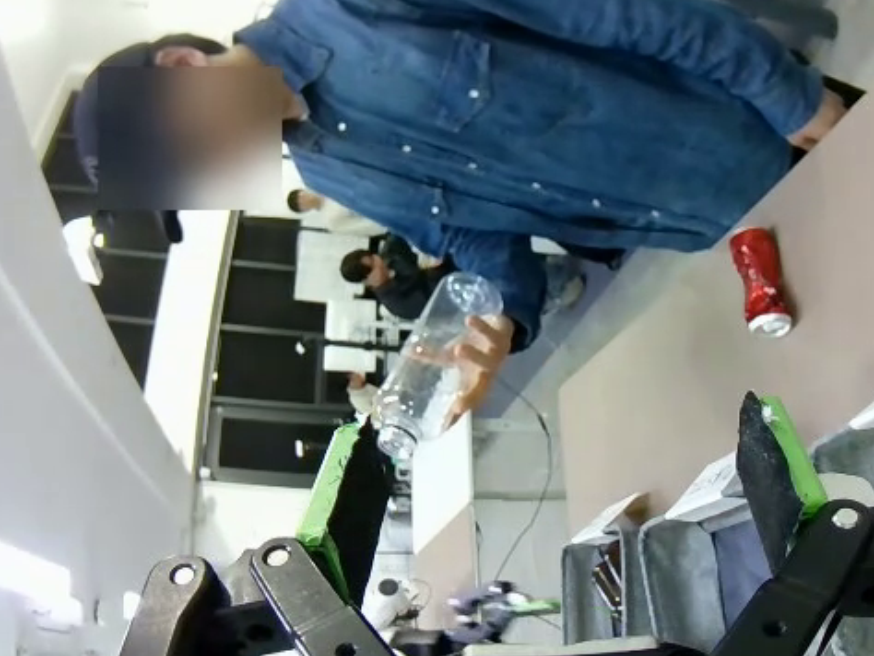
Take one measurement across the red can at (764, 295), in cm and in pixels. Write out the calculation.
True size ≈ 13.3 cm
Edge pixels: (749, 227), (773, 335)
Size in the image = √((773 − 749)² + (335 − 227)²) = 111 px
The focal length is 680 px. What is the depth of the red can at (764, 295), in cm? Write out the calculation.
Depth = focal length × true size / size in the image = 680 × 13.3 / 111 = 81.5 cm
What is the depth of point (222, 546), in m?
4.600
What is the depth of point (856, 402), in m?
0.635
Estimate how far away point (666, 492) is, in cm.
97.4
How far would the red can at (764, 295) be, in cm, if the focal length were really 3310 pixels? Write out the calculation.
Depth = focal length × true size / size in the image = 3310 × 13.3 / 111 = 396.6 cm
